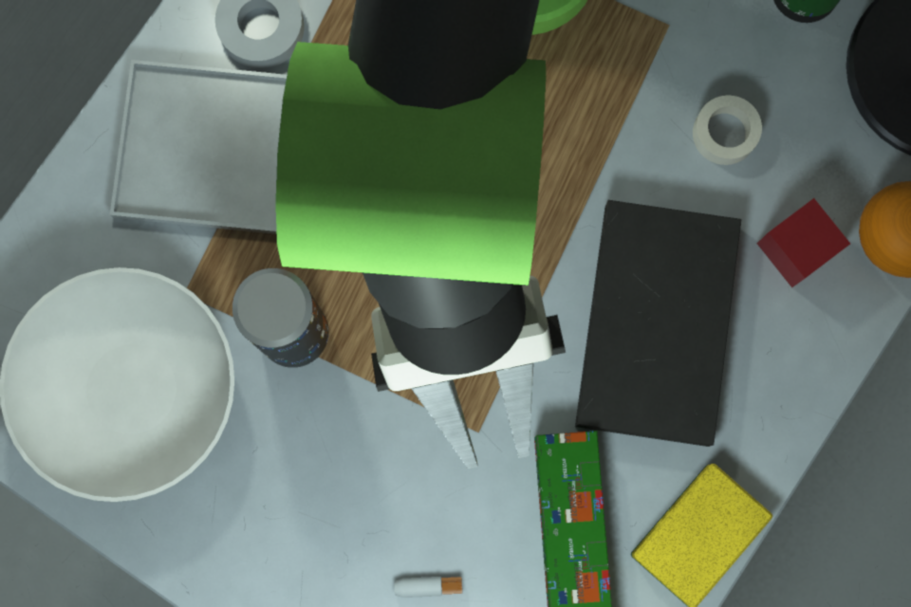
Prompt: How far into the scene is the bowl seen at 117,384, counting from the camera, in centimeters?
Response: Depth: 108.9 centimeters.

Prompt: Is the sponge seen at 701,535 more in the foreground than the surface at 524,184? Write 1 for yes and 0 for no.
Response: 0

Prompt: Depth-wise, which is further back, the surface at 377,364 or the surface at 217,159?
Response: The surface at 217,159 is the farther one.

